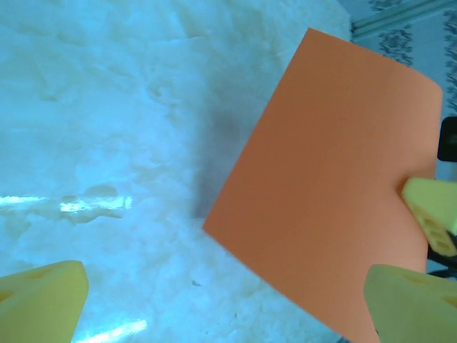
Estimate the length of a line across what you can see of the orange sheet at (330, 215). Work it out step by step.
Real size ≈ 18.3 cm
Endpoints: (287, 296), (410, 69)
Size in the image = sqrt((410 - 287)^2 + (296 - 69)^2) = 258 px
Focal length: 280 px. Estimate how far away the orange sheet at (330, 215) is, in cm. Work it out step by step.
Distance = focal length * real size / size in the image = 280 * 18.3 / 258 = 19.9 cm
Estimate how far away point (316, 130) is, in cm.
20.6
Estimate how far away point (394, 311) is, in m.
0.078
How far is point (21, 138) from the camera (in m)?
0.174
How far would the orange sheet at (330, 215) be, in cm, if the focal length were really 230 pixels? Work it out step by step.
Distance = focal length * real size / size in the image = 230 * 18.3 / 258 = 16.3 cm
